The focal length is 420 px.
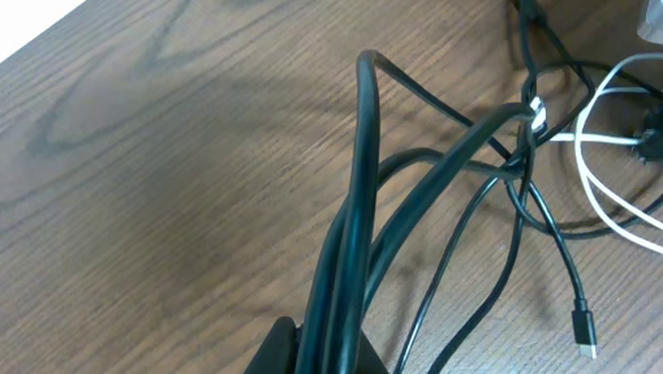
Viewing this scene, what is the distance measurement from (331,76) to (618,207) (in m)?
0.226

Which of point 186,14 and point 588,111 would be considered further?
point 186,14

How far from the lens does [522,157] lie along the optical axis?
301 millimetres

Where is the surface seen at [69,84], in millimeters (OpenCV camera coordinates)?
(-223, -88, 351)

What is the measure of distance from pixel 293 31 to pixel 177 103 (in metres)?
0.113

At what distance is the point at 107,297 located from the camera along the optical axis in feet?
0.947

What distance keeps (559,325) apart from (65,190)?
36.2 centimetres

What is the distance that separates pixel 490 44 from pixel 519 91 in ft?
0.153

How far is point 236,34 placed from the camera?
0.359m

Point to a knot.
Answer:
(524, 123)

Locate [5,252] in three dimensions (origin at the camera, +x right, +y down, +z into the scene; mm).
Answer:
(-243, 48, 303)

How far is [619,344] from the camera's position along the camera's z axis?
0.264 meters

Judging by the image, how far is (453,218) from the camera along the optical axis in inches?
11.66

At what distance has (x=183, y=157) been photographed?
1.057 ft

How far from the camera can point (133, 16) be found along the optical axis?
0.372 meters

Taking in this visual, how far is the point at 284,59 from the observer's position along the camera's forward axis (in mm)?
348

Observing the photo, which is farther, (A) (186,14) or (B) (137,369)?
(A) (186,14)
